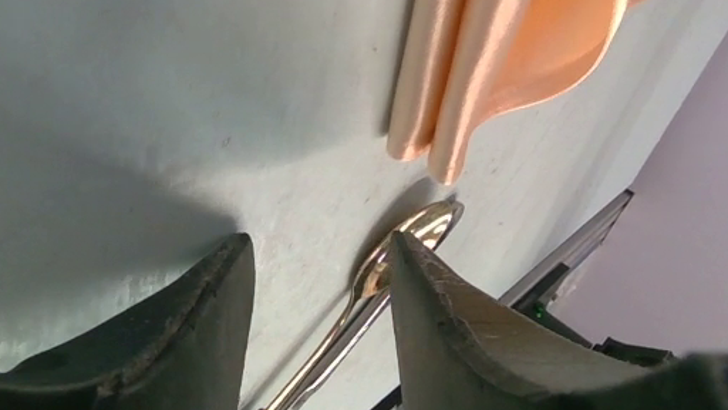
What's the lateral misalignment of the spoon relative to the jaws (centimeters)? 4.4 cm to the right
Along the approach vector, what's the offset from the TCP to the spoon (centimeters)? 5.0 cm
